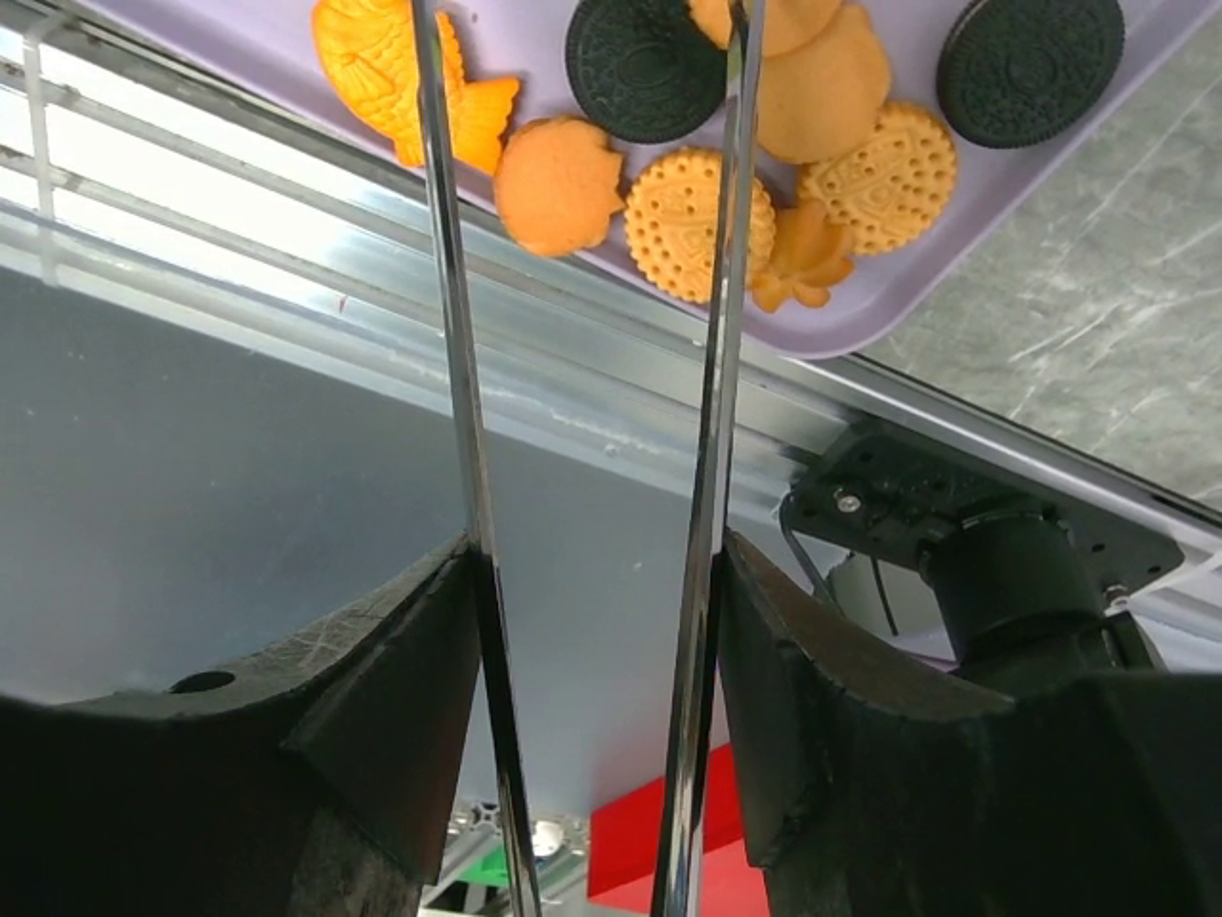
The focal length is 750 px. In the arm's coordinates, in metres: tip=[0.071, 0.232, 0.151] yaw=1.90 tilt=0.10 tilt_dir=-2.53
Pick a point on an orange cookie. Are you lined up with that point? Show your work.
Orange cookie: at (558, 176)
Spot straight below the gripper: (623, 233)
Error right in the image ≈ -0.018 m
Error up in the image ≈ 0.021 m
Image right, in the arm's axes = (cos(yaw), sin(yaw)) = (cos(1.90), sin(1.90)) = (-0.323, 0.946)
Image up, in the arm's axes = (-sin(yaw), cos(yaw)) = (-0.946, -0.323)
Move = error right · image right + error up · image up = -0.018 · (-0.323, 0.946) + 0.021 · (-0.946, -0.323) = (-0.014, -0.024) m
New position = tip + move = (0.071, 0.232) + (-0.014, -0.024) = (0.057, 0.208) m
Length of the move = √((-0.014)² + (-0.024)²) = 0.028 m
Lined up (within 0.02 m)? 0.028 ≥ 0.02, so no
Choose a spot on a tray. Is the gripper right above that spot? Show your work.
Tray: at (252, 42)
Spot straight below the gripper: (623, 233)
Error right in the image ≈ -0.104 m
Error up in the image ≈ 0.054 m
Image right, in the arm's axes = (cos(yaw), sin(yaw)) = (cos(1.90), sin(1.90)) = (-0.323, 0.946)
Image up, in the arm's axes = (-sin(yaw), cos(yaw)) = (-0.946, -0.323)
Move = error right · image right + error up · image up = -0.104 · (-0.323, 0.946) + 0.054 · (-0.946, -0.323) = (-0.017, -0.116) m
New position = tip + move = (0.071, 0.232) + (-0.017, -0.116) = (0.054, 0.116) m
Length of the move = √((-0.017)² + (-0.116)²) = 0.117 m
Lined up (within 0.02 m)? 0.117 ≥ 0.02, so no
